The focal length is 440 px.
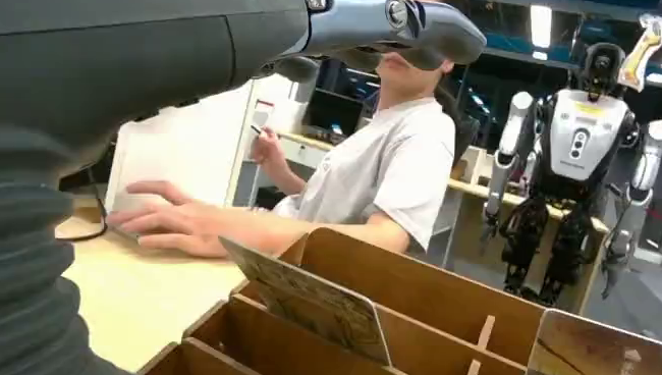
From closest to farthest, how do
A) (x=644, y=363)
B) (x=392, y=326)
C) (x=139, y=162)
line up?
(x=644, y=363), (x=392, y=326), (x=139, y=162)

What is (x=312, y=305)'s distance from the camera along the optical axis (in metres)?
0.145

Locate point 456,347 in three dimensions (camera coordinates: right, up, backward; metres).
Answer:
(0.048, -0.061, -0.164)

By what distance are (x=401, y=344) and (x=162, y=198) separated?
41.6 centimetres

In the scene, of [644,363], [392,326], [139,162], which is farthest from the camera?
[139,162]

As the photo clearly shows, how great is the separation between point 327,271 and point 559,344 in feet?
0.373

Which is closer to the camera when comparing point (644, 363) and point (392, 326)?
point (644, 363)

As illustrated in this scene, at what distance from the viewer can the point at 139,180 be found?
0.526 metres

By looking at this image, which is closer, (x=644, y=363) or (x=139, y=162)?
(x=644, y=363)

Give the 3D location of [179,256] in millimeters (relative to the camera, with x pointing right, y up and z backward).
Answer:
(-161, -73, -489)

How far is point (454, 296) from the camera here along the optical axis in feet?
0.626

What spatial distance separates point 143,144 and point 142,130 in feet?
0.050

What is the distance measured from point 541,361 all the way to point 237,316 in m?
0.113

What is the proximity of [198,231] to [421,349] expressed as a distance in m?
0.370

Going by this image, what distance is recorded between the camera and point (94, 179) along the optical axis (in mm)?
618

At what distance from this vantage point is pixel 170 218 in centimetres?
49.1

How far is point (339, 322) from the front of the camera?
14.5cm

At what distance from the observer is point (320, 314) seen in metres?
0.149

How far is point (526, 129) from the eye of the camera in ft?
5.808

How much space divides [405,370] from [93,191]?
55.7 cm

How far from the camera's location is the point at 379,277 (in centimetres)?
20.7

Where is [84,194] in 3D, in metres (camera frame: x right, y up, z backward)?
(-0.317, -0.008, -0.593)
